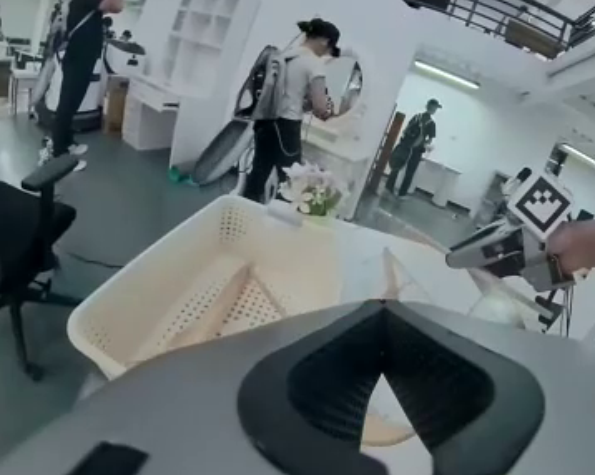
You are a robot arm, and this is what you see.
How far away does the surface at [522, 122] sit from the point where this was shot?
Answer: 9.4 feet
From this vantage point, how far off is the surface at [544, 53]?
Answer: 5.7 feet
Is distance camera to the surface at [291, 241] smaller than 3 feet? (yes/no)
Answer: yes
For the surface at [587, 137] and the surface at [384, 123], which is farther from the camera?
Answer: the surface at [587, 137]
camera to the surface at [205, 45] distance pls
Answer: 7.4 feet
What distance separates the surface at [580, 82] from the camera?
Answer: 3.8 feet
